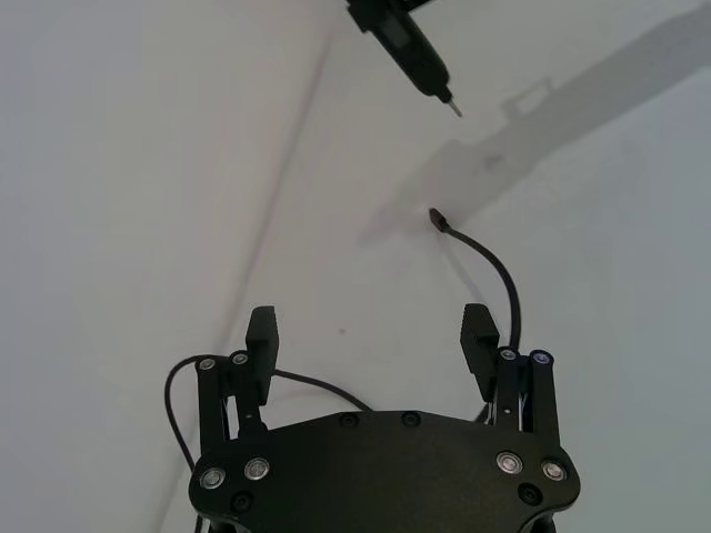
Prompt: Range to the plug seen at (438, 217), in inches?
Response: Approx. 14.3 inches

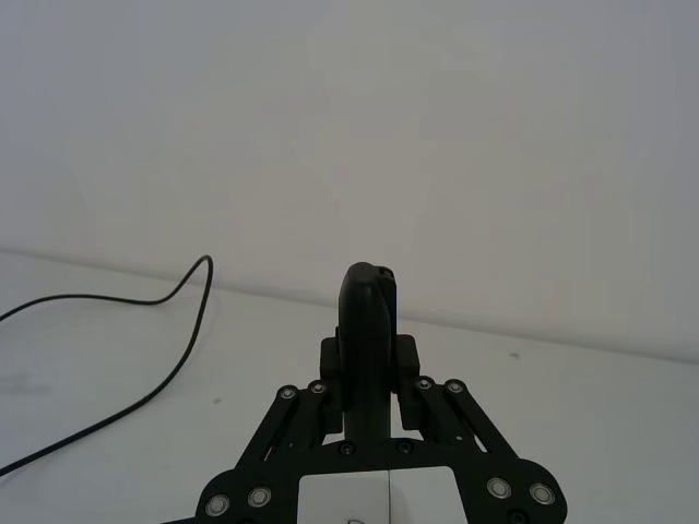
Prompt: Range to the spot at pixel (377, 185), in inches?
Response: Approx. 16.9 inches

